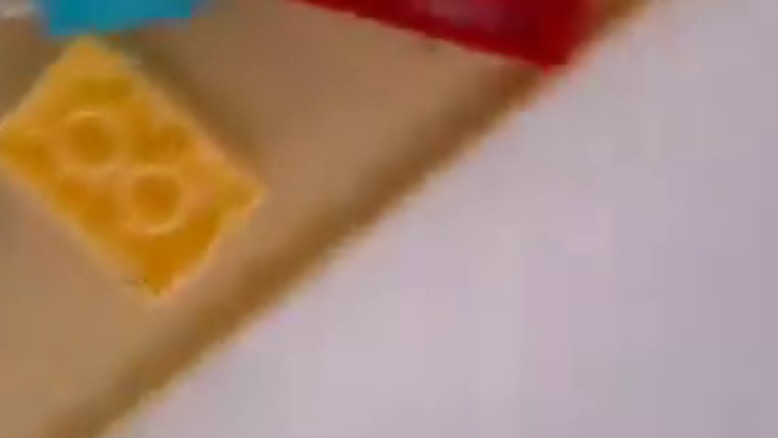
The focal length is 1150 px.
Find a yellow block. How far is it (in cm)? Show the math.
Location: (98, 145)
Endpoints: (35, 89), (213, 248)
Span in the image = sqrt((213 - 35)^2 + (248 - 89)^2) = 239 px
Actual span: about 4.7 cm
Distance = focal length * actual span / span in the image = 1150 * 4.7 / 239 = 22.6 cm
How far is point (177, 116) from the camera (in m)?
0.226
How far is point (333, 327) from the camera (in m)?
0.258
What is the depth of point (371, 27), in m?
0.243
